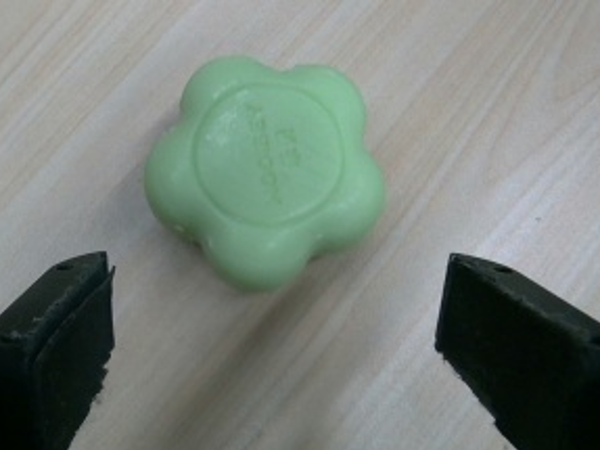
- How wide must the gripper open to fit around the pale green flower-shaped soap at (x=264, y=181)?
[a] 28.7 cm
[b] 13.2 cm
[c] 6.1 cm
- [c] 6.1 cm
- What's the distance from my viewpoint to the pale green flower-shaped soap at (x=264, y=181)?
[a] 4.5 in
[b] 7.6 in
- [a] 4.5 in
